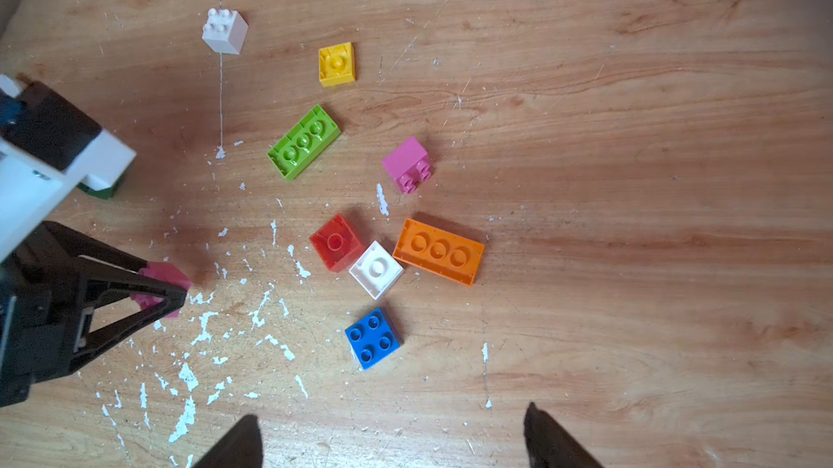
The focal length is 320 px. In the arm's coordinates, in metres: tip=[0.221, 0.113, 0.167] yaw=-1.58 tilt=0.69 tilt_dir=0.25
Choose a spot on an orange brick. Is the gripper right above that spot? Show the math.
Orange brick: pixel (430, 248)
Spot straight below the gripper: (439, 360)
Offset right in the picture ~ -0.004 m
Offset up in the picture ~ 0.079 m
Picture right, in the arm's axes = (cos(yaw), sin(yaw)) = (cos(-1.58), sin(-1.58)) = (-0.009, -1.000)
Picture up, in the arm's axes = (-sin(yaw), cos(yaw)) = (1.000, -0.009)
Move = offset right * picture right + offset up * picture up = -0.004 * (-0.009, -1.000) + 0.079 * (1.000, -0.009) = (0.079, 0.003) m
New position = tip + move = (0.221, 0.113) + (0.079, 0.003) = (0.300, 0.116) m
Distance to move = sqrt(0.079**2 + 0.003**2) = 0.079 m
Lined up (within 0.02 m)? 0.079 >= 0.02, so no
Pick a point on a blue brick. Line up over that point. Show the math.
Blue brick: pixel (370, 334)
Spot straight below the gripper: (439, 360)
Offset right in the picture ~ -0.049 m
Offset up in the picture ~ 0.019 m
Picture right, in the arm's axes = (cos(yaw), sin(yaw)) = (cos(-1.58), sin(-1.58)) = (-0.009, -1.000)
Picture up, in the arm's axes = (-sin(yaw), cos(yaw)) = (1.000, -0.009)
Move = offset right * picture right + offset up * picture up = -0.049 * (-0.009, -1.000) + 0.019 * (1.000, -0.009) = (0.019, 0.049) m
New position = tip + move = (0.221, 0.113) + (0.019, 0.049) = (0.240, 0.162) m
Distance to move = sqrt(0.019**2 + 0.049**2) = 0.053 m
Lined up already (within 0.02 m)? 0.053 >= 0.02, so no
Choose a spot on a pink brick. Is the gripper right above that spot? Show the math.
Pink brick: pixel (405, 164)
Spot straight below the gripper: (439, 360)
Offset right in the picture ~ -0.020 m
Offset up in the picture ~ 0.137 m
Picture right, in the arm's axes = (cos(yaw), sin(yaw)) = (cos(-1.58), sin(-1.58)) = (-0.009, -1.000)
Picture up, in the arm's axes = (-sin(yaw), cos(yaw)) = (1.000, -0.009)
Move = offset right * picture right + offset up * picture up = -0.020 * (-0.009, -1.000) + 0.137 * (1.000, -0.009) = (0.137, 0.019) m
New position = tip + move = (0.221, 0.113) + (0.137, 0.019) = (0.358, 0.132) m
Distance to move = sqrt(0.137**2 + 0.019**2) = 0.138 m
Lined up (within 0.02 m)? 0.138 >= 0.02, so no
